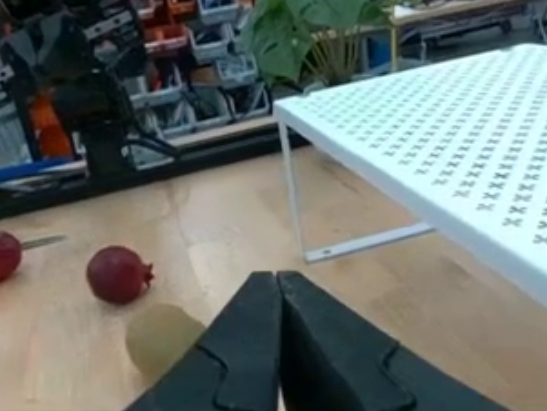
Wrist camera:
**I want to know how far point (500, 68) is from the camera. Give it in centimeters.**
43.2

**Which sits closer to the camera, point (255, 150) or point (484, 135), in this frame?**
point (484, 135)

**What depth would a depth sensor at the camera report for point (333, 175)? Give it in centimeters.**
66.7

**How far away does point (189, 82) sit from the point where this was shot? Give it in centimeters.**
238.3

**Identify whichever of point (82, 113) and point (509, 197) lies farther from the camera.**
point (82, 113)

